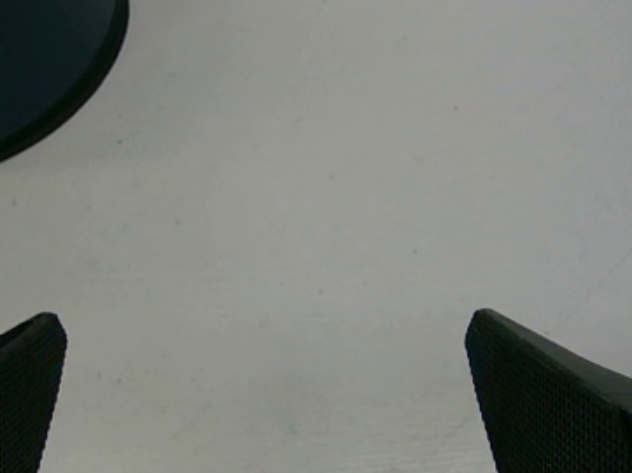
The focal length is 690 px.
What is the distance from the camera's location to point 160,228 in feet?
1.252

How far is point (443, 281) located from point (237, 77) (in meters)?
0.184

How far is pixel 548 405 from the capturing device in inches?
4.33

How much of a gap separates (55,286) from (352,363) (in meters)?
0.169

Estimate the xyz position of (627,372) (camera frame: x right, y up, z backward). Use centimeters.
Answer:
(13.9, -6.1, -31.6)

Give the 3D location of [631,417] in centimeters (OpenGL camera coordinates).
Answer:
(4.0, -2.3, -9.0)

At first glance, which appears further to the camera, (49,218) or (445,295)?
(49,218)

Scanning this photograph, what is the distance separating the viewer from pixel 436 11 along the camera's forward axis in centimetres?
43.5

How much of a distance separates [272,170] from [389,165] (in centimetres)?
6.6

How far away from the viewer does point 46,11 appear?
384 mm

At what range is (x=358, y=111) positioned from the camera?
1.326 ft

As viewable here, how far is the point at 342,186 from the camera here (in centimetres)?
38.1

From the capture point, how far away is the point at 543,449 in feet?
0.369

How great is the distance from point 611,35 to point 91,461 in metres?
0.368

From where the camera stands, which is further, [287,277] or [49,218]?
[49,218]

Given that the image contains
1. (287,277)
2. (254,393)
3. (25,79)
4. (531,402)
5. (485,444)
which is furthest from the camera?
(25,79)

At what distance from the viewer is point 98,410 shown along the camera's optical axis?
335mm

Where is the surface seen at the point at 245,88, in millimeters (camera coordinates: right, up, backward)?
(-44, 91, -423)

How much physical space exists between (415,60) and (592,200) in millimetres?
133

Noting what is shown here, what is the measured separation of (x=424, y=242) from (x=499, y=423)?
0.750ft

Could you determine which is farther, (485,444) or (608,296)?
(608,296)

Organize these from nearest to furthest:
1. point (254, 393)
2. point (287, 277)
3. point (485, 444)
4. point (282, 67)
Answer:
1. point (485, 444)
2. point (254, 393)
3. point (287, 277)
4. point (282, 67)

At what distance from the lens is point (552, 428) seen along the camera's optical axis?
109mm
